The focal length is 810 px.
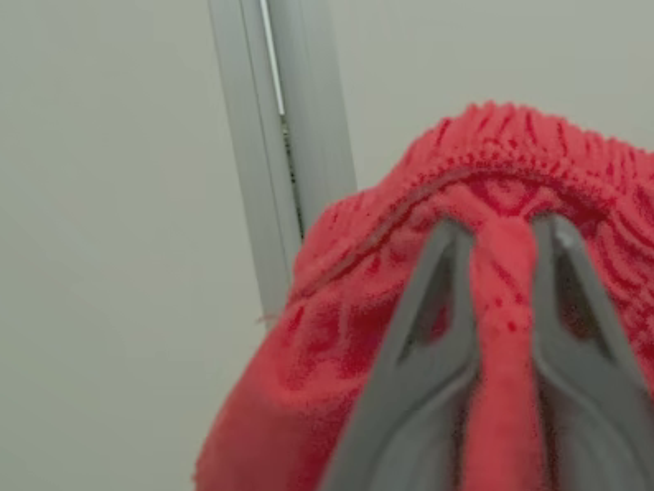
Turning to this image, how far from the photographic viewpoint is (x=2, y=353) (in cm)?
45.8

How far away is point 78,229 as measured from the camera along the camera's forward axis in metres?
0.466

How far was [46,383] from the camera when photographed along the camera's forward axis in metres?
0.465

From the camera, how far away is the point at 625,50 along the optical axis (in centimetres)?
53.0

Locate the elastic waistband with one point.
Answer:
(524, 149)

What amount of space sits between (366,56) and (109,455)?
10.45 inches

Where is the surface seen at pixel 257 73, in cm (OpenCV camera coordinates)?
(-3.8, -9.8, 48.3)

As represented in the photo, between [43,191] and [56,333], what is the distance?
7.4 cm

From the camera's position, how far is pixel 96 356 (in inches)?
18.60

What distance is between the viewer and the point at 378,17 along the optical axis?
495 millimetres

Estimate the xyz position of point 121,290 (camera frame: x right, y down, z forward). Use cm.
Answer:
(-10.6, 2.5, 47.4)

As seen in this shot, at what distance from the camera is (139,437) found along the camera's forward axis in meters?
0.484

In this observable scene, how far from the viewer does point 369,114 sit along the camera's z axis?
19.80 inches
